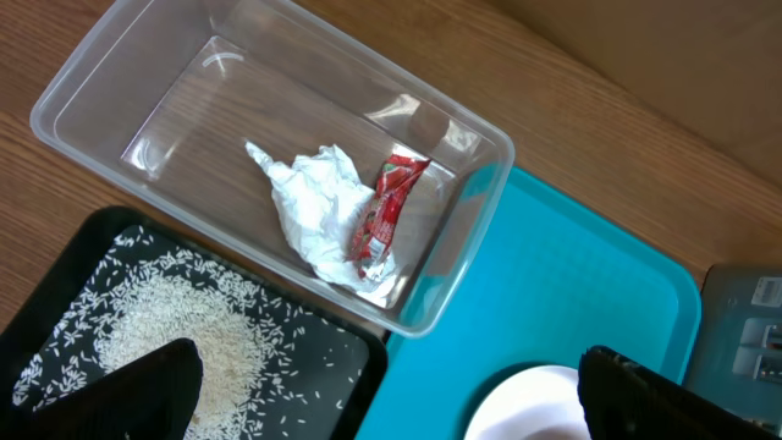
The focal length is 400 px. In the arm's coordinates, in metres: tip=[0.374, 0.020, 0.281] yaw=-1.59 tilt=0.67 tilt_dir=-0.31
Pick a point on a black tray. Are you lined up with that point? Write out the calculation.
Black tray: pixel (71, 273)
Spot straight below the gripper: (323, 312)
Error right in the picture: about -0.208 m
Error up in the picture: about 0.030 m
Picture right, in the arm's axes = (cos(yaw), sin(yaw)) = (cos(-1.59), sin(-1.59)) = (-0.019, -1.000)
Picture up, in the arm's axes = (-sin(yaw), cos(yaw)) = (1.000, -0.019)
Move = error right * picture right + error up * picture up = -0.208 * (-0.019, -1.000) + 0.030 * (1.000, -0.019) = (0.034, 0.207) m
New position = tip + move = (0.374, 0.020) + (0.034, 0.207) = (0.408, 0.227) m
Distance to move = sqrt(0.034^2 + 0.207^2) = 0.210 m
Lined up (within 0.02 m)? 0.210 >= 0.02, so no
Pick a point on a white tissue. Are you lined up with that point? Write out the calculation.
White tissue: pixel (321, 196)
Spot straight below the gripper: (323, 312)
Error right in the picture: about -0.007 m
Error up in the picture: about 0.101 m
Picture right, in the arm's axes = (cos(yaw), sin(yaw)) = (cos(-1.59), sin(-1.59)) = (-0.019, -1.000)
Picture up, in the arm's axes = (-sin(yaw), cos(yaw)) = (1.000, -0.019)
Move = error right * picture right + error up * picture up = -0.007 * (-0.019, -1.000) + 0.101 * (1.000, -0.019) = (0.101, 0.005) m
New position = tip + move = (0.374, 0.020) + (0.101, 0.005) = (0.475, 0.025) m
Distance to move = sqrt(0.101^2 + 0.005^2) = 0.101 m
Lined up (within 0.02 m)? 0.101 >= 0.02, so no
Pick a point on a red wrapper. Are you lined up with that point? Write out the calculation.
Red wrapper: pixel (403, 169)
Spot straight below the gripper: (323, 312)
Error right in the picture: about 0.071 m
Error up in the picture: about 0.138 m
Picture right, in the arm's axes = (cos(yaw), sin(yaw)) = (cos(-1.59), sin(-1.59)) = (-0.019, -1.000)
Picture up, in the arm's axes = (-sin(yaw), cos(yaw)) = (1.000, -0.019)
Move = error right * picture right + error up * picture up = 0.071 * (-0.019, -1.000) + 0.138 * (1.000, -0.019) = (0.137, -0.074) m
New position = tip + move = (0.374, 0.020) + (0.137, -0.074) = (0.511, -0.054) m
Distance to move = sqrt(0.137^2 + (-0.074)^2) = 0.156 m
Lined up (within 0.02 m)? 0.156 >= 0.02, so no
